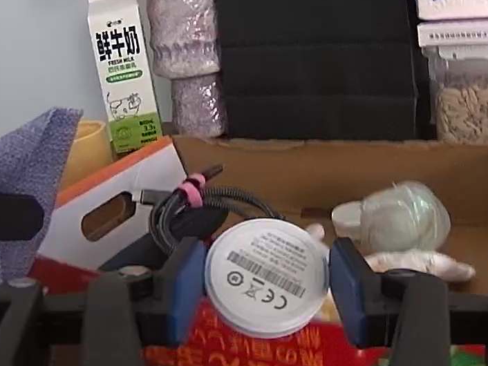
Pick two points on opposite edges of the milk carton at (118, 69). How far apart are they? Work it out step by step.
True span: about 7.2 cm
Endpoints: (98, 73), (148, 64)
Span in pixels = sqrt((148 - 98)^2 + (73 - 64)^2) = 51 px
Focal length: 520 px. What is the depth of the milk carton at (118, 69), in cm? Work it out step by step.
Distance from the camera = focal length * true span / span in pixels = 520 * 7.2 / 51 = 73.4 cm
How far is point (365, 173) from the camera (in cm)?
42.4
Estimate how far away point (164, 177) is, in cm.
48.2
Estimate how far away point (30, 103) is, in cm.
106.1
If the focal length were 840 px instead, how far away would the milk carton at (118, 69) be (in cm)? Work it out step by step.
Distance from the camera = focal length * true span / span in pixels = 840 * 7.2 / 51 = 118.6 cm
